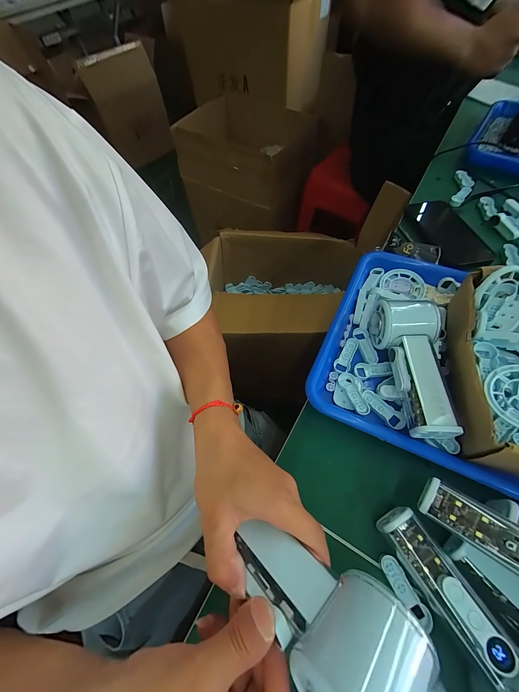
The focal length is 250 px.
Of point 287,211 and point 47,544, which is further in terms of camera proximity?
point 287,211

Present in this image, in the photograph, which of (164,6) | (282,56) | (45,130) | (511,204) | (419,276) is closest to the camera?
(45,130)

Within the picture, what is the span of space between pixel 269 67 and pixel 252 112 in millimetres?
219

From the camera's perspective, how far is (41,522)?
17.4cm

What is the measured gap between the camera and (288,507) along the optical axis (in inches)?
7.08

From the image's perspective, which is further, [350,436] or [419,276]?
[419,276]

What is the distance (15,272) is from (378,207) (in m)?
0.72

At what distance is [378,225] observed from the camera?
65.4 cm

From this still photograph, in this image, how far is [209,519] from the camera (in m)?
0.18

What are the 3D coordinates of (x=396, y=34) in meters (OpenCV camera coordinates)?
(0.249, -0.565, 0.462)

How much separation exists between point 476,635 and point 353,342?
0.817 feet

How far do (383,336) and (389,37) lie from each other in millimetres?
601

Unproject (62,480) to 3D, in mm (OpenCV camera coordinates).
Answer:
(-134, 91, 173)

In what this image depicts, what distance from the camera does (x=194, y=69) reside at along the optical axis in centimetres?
112.4

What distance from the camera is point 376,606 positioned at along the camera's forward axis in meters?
0.14

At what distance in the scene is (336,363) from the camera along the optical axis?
0.31 metres

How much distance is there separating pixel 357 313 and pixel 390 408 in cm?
12.5

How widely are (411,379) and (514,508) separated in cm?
12.2

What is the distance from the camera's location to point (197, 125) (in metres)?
0.95

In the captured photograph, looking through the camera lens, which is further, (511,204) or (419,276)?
(511,204)

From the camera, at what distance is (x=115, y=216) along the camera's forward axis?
169 millimetres

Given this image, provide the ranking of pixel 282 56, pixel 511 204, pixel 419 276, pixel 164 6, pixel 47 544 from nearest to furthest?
pixel 47 544 < pixel 419 276 < pixel 511 204 < pixel 282 56 < pixel 164 6

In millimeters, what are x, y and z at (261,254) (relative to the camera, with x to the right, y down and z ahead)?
(6, -282, 783)
